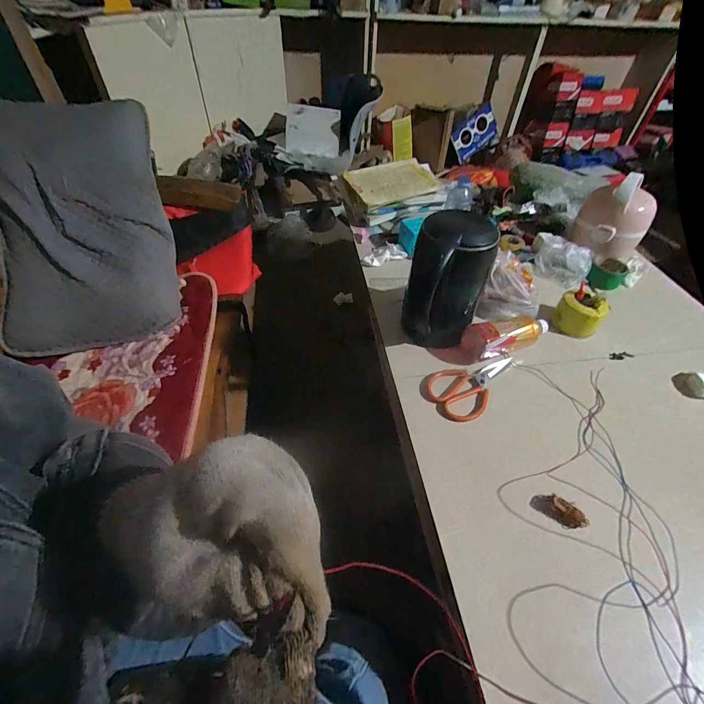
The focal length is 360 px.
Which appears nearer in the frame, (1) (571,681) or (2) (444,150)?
(1) (571,681)

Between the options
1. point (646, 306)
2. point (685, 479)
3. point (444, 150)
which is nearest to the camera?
point (685, 479)

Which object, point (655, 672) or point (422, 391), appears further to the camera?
point (422, 391)

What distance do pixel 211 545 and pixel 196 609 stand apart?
0.94 inches

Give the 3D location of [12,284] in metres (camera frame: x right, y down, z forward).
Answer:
(-0.803, -0.159, 0.847)

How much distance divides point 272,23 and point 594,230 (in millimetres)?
1454

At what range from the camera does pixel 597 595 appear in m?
0.441

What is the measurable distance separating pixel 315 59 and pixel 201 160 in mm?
827

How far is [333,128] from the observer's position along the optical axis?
166.5 centimetres

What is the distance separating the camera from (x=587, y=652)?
0.408m

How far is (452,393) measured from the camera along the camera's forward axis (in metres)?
0.645

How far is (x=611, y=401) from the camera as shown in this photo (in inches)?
25.29

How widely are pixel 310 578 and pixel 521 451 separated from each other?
1.703 ft

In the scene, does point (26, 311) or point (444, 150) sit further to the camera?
point (444, 150)

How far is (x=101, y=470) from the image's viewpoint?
9.46 inches

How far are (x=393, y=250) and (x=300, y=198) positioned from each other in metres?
0.955

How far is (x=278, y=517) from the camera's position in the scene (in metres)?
0.152

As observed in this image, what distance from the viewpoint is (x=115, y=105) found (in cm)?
90.7

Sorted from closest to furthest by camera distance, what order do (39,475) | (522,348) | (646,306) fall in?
(39,475) → (522,348) → (646,306)

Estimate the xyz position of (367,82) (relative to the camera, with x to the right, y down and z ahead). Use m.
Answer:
(0.069, -1.231, 1.636)

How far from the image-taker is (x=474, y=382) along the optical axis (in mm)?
663

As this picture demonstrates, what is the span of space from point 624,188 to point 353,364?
34.67 inches

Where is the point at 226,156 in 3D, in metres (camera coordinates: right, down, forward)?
(-0.543, -0.843, 1.545)
